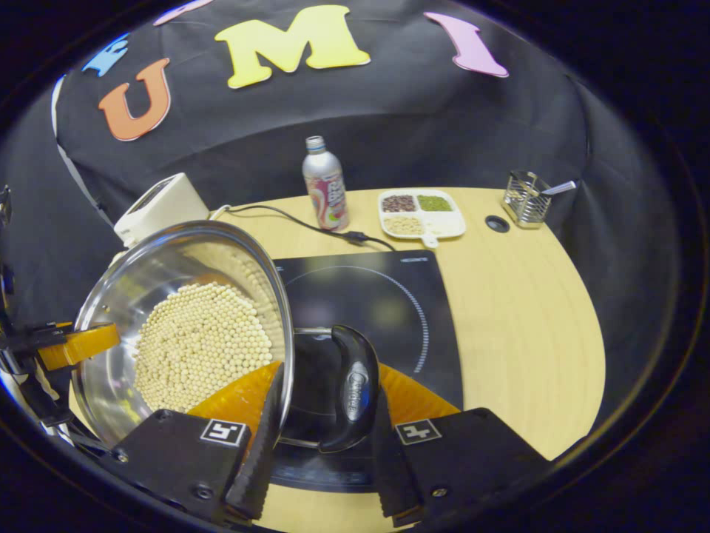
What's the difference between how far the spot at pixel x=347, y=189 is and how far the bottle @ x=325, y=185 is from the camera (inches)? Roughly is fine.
roughly 11 in
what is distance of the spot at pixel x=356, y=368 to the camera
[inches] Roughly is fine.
roughly 4 in
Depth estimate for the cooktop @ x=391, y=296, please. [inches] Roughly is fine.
roughly 11 in
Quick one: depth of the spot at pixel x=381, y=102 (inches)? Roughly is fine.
roughly 17 in
